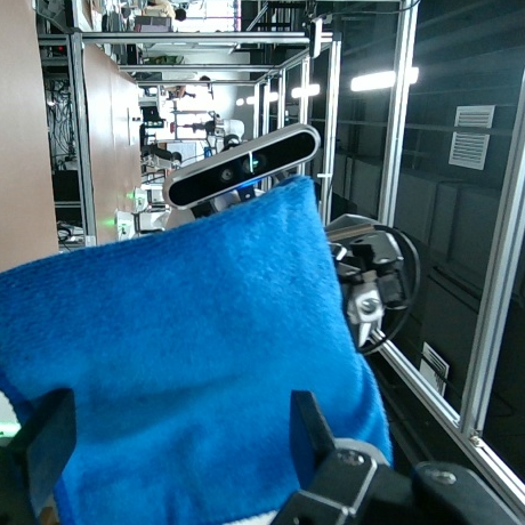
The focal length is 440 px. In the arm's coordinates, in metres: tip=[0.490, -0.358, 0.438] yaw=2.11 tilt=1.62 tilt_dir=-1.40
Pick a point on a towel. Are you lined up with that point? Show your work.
Towel: at (183, 354)
Going straight down, the gripper lands at: (182, 423)
Error right in the picture ≈ -0.010 m
Error up in the picture ≈ -0.026 m, ignoring height (the point only appears above the landing spot because of the viewpoint)
Picture right, in the arm's axes = (cos(yaw), sin(yaw)) = (cos(2.11), sin(2.11)) = (-0.513, 0.858)
Picture up, in the arm's axes = (-sin(yaw), cos(yaw)) = (-0.858, -0.513)
Move = error right × picture right + error up × picture up = -0.010 × (-0.513, 0.858) + (-0.026) × (-0.858, -0.513) = (0.027, 0.005) m
Goal = tip + move = (0.490, -0.358) + (0.027, 0.005) = (0.517, -0.353) m
Distance to move = √(0.027² + 0.005²) = 0.027 m
Lined up (within 0.02 m)? 0.027 ≥ 0.02, so no
